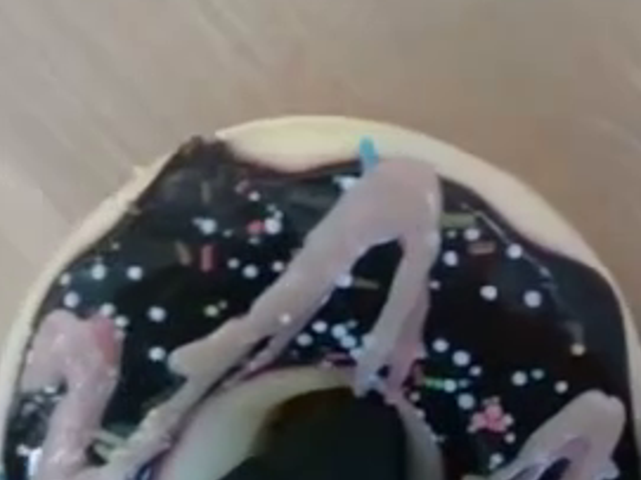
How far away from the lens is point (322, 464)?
7.3 cm

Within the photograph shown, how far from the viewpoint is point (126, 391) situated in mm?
84

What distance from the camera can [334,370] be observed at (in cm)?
7.8

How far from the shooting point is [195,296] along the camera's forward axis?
79 mm

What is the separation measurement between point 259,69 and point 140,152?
2.1cm

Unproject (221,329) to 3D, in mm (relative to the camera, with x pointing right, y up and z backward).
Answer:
(-9, -9, -79)

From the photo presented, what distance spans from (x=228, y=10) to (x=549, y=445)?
6.6 centimetres

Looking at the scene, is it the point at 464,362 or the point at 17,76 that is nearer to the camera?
the point at 464,362

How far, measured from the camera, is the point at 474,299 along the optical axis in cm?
7.3

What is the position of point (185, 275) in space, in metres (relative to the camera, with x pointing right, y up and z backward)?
(-0.013, -0.004, -0.079)

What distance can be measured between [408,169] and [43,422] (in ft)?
0.16

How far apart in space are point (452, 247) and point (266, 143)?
2.1 cm

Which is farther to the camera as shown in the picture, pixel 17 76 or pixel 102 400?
pixel 17 76

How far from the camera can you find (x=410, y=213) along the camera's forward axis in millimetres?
73

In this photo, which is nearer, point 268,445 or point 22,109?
point 268,445

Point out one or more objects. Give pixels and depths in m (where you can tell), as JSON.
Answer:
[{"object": "ring", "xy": [613, 445]}, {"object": "chocolate-iced donut", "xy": [251, 242], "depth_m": 0.076}]

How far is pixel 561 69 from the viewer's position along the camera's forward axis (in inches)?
3.61

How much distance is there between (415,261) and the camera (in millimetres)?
73
